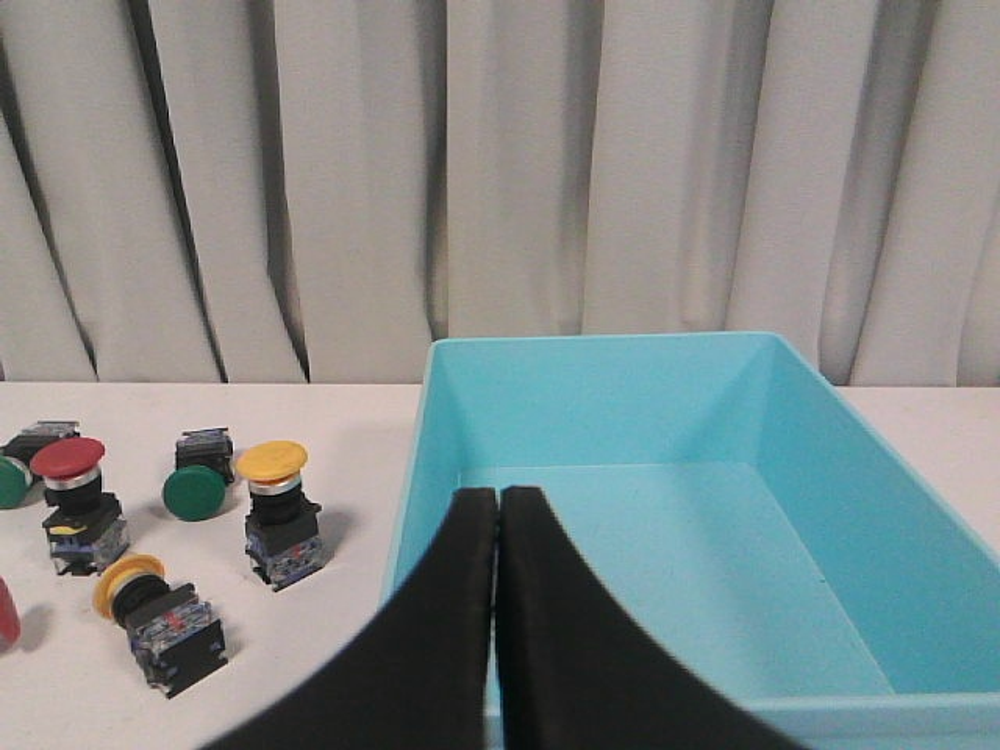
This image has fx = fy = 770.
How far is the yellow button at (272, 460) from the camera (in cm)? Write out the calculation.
True size ≈ 3.7 cm
Endpoints: (239, 472), (304, 450)
Apparent size = √((304 − 239)² + (472 − 450)²) = 69 px
Distance from the camera = focal length × true size ÷ apparent size = 770 × 3.7 ÷ 69 = 41.3 cm
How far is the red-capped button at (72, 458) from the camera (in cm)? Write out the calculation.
True size ≈ 3.6 cm
Endpoints: (33, 458), (99, 458)
Apparent size = 99 − 33 = 66 px
Distance from the camera = focal length × true size ÷ apparent size = 770 × 3.6 ÷ 66 = 42.0 cm
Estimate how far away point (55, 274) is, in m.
0.68
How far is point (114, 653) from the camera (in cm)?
40.7
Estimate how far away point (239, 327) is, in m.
0.68
